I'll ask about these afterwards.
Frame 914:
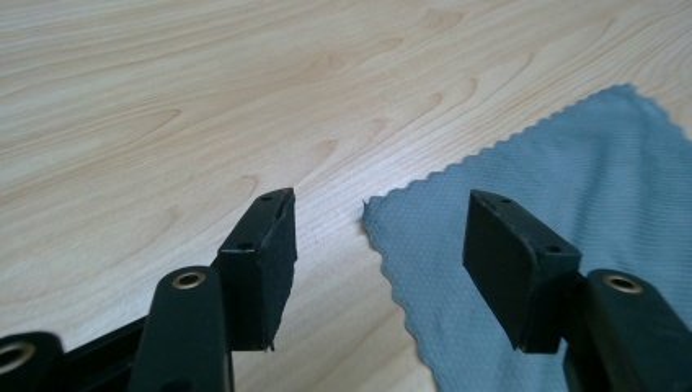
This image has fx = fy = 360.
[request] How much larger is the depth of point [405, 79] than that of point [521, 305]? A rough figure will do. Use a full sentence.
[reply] The additional distance from the camera to point [405, 79], beyond point [521, 305], is 7 in.
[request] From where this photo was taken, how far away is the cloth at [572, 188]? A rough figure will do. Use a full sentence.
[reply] The estimated depth of the cloth at [572, 188] from the camera is 8 in.
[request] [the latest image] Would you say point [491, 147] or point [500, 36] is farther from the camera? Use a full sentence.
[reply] Between point [491, 147] and point [500, 36], the object deeper in the scene is point [500, 36].
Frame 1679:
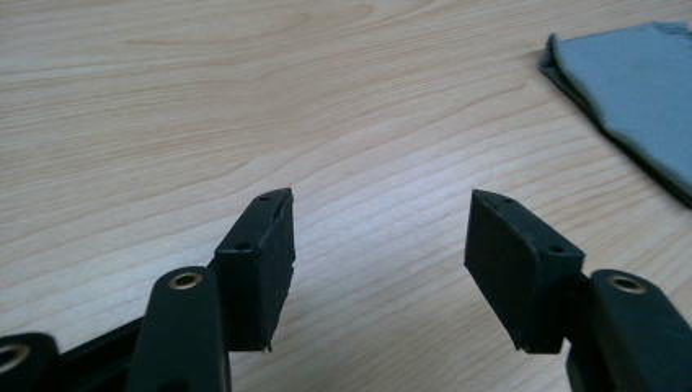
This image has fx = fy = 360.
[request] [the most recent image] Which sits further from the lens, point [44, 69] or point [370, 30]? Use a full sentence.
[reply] Between point [370, 30] and point [44, 69], the one lying at greater depth is point [370, 30].
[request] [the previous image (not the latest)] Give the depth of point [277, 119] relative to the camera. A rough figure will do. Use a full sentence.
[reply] Measured from the camera, point [277, 119] is 8 in away.
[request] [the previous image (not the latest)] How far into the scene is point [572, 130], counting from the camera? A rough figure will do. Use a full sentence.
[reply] The depth of point [572, 130] is 9 in.
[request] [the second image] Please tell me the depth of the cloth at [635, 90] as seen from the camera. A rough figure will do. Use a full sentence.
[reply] The distance between the lens and the cloth at [635, 90] is 8 in.
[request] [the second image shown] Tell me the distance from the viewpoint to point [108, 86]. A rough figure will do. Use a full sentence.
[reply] Point [108, 86] lies at roughly 6 in from the camera.
